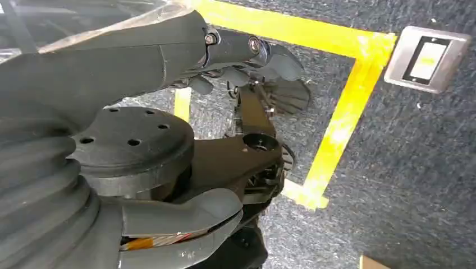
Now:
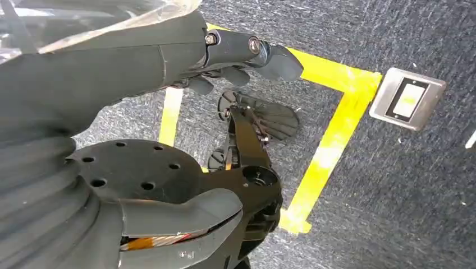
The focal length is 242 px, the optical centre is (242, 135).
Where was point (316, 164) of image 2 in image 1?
[330, 137]
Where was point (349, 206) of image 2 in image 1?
[367, 178]
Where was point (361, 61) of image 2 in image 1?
[373, 23]
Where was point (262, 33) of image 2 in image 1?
[267, 4]
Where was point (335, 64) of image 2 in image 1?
[345, 29]
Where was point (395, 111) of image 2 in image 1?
[413, 74]
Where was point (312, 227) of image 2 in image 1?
[330, 202]
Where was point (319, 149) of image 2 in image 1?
[332, 121]
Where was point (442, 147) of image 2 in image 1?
[468, 109]
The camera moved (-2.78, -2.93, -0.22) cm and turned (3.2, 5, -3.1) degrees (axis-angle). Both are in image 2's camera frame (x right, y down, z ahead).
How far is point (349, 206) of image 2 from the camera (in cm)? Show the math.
In image 1: (367, 178)
Lens distortion: small
Without the rotation = (367, 178) rotated by (-3.2, -5, 3.1) degrees = (340, 196)
Parallax in y = 196 - 206 = -10 px
Pixels from centre = 196 - 135 = 61 px
Depth = (focal length * move down - pixels from centre * move ahead) / parallax = (242 * (-2.93) - 61 * (-0.22)) / (-10) = (-709.06 - (-13.42)) / (-10) = -695.64 / (-10) = 69.6 cm
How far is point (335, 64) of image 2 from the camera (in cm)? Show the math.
In image 1: (345, 29)
Lens distortion: small
Without the rotation = (345, 29) rotated by (-3.2, -5, 3.1) degrees = (324, 53)
Parallax in x = 324 - 335 = -11 px
Pixels from centre = 324 - 242 = 82 px
Depth = (focal length * move right - pixels from centre * move ahead) / parallax = (242 * (-2.78) - 82 * (-0.22)) / (-11) = (-672.76 - (-18.04)) / (-11) = -654.72 / (-11) = 59.5 cm
